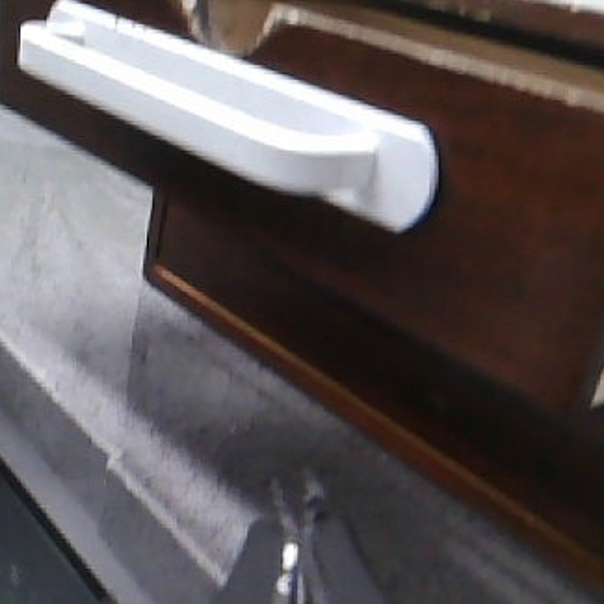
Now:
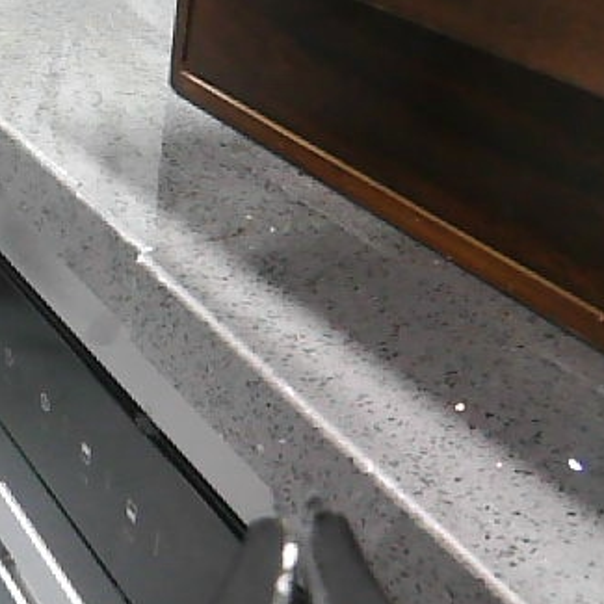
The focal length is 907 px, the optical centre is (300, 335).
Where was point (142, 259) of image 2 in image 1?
[112, 464]
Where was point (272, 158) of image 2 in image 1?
[235, 352]
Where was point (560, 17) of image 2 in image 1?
[465, 312]
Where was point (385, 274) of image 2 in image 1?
[336, 473]
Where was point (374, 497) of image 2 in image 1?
out of view
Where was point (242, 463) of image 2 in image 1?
out of view
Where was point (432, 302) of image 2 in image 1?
[377, 502]
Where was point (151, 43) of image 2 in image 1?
[126, 228]
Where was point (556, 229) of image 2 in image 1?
[487, 437]
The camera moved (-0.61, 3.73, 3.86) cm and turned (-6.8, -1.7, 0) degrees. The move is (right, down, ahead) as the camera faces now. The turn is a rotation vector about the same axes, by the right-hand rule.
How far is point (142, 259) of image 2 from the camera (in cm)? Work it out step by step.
Match in image 1: (112, 464)
Lens distortion: small
Without the rotation = (112, 464) rotated by (6.8, 1.7, 0) degrees = (142, 355)
Shift in y = 355 - 259 = 96 px
Pixels from centre = 355 - 335 = 20 px
Depth = (focal length × move down - pixels from centre × move ahead) / shift = (907 × 3.73 - 20 × 3.86) / 96 = (3383.11 - 77.2) / 96 = 3305.91 / 96 = 34.4 cm
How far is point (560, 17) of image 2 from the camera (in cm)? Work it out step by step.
Match in image 1: (465, 312)
Lens distortion: small
Without the rotation = (465, 312) rotated by (6.8, 1.7, 0) degrees = (495, 203)
Shift in y = 203 - 17 = 186 px
Pixels from centre = 203 - 335 = -132 px
Depth = (focal length × move down - pixels from centre × move ahead) / shift = (907 × 3.73 - (-132) × 3.86) / 186 = (3383.11 - (-509.52)) / 186 = 3892.63 / 186 = 20.9 cm
